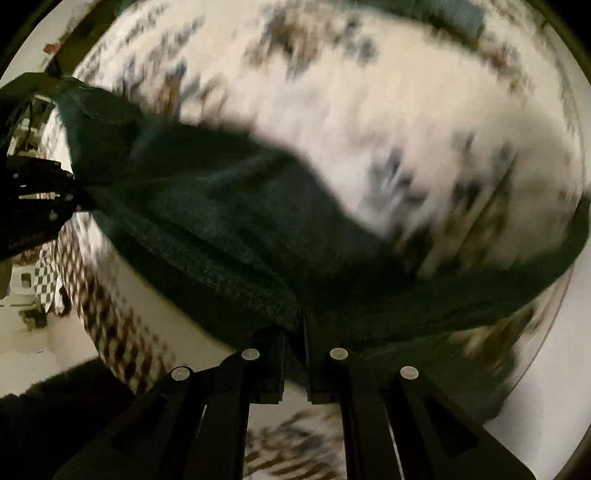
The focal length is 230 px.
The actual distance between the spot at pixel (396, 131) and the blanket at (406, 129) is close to 1.2 cm.
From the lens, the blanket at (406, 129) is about 18.0 cm away.
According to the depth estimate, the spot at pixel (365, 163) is 19.0 cm from the camera.
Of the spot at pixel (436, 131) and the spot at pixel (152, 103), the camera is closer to the spot at pixel (436, 131).
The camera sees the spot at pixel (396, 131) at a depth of 18.2 cm.
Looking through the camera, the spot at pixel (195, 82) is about 24.2 cm away.
